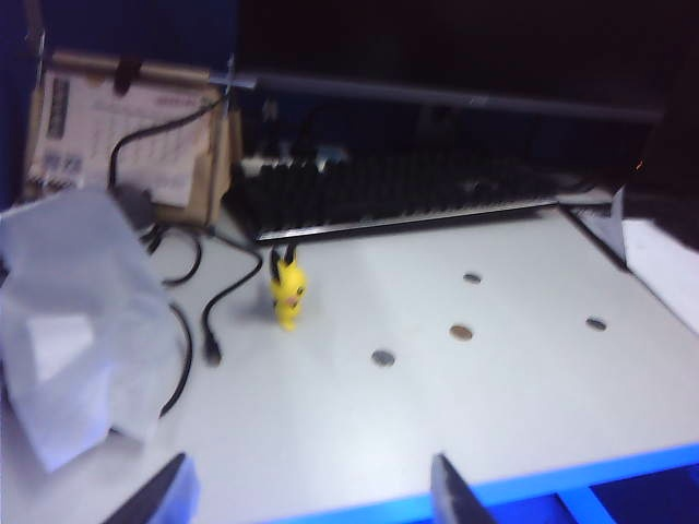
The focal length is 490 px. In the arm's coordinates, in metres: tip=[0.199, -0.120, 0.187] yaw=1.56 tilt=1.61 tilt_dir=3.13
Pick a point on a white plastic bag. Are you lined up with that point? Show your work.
White plastic bag: at (66, 329)
Spot straight below the gripper: below the picture
Gap right in the picture ≈ -0.175 m
Gap up in the picture ≈ 0.210 m
Picture right, in the arm's axes = (cos(yaw), sin(yaw)) = (cos(1.56), sin(1.56)) = (0.011, 1.000)
Picture up, in the arm's axes = (-sin(yaw), cos(yaw)) = (-1.000, 0.011)
Move = gap right × picture right + gap up × picture up = -0.175 × (0.011, 1.000) + 0.210 × (-1.000, 0.011) = (-0.212, -0.173) m
Goal = tip + move = (0.199, -0.120) + (-0.212, -0.173) = (-0.013, -0.293) m
Distance to move = √((-0.212)² + (-0.173)²) = 0.274 m
Lined up (within 0.02 m)? 0.274 ≥ 0.02, so no
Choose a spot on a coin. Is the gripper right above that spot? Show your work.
Coin: at (461, 333)
Spot straight below the gripper: below the picture
Gap right in the picture ≈ 0.116 m
Gap up in the picture ≈ 0.297 m
Picture right, in the arm's axes = (cos(yaw), sin(yaw)) = (cos(1.56), sin(1.56)) = (0.011, 1.000)
Picture up, in the arm's axes = (-sin(yaw), cos(yaw)) = (-1.000, 0.011)
Move = gap right × picture right + gap up × picture up = 0.116 × (0.011, 1.000) + 0.297 × (-1.000, 0.011) = (-0.296, 0.119) m
Goal = tip + move = (0.199, -0.120) + (-0.296, 0.119) = (-0.097, -0.001) m
Distance to move = √((-0.296)² + 0.119²) = 0.319 m
Lined up (within 0.02 m)? 0.319 ≥ 0.02, so no
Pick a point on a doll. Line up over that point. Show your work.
Doll: at (286, 293)
Spot straight below the gripper: below the picture
Gap right in the picture ≈ -0.037 m
Gap up in the picture ≈ 0.272 m
Picture right, in the arm's axes = (cos(yaw), sin(yaw)) = (cos(1.56), sin(1.56)) = (0.011, 1.000)
Picture up, in the arm's axes = (-sin(yaw), cos(yaw)) = (-1.000, 0.011)
Move = gap right × picture right + gap up × picture up = -0.037 × (0.011, 1.000) + 0.272 × (-1.000, 0.011) = (-0.272, -0.034) m
Goal = tip + move = (0.199, -0.120) + (-0.272, -0.034) = (-0.073, -0.154) m
Distance to move = √((-0.272)² + (-0.034)²) = 0.274 m
Lined up before the move (within 0.02 m)? 0.274 ≥ 0.02, so no
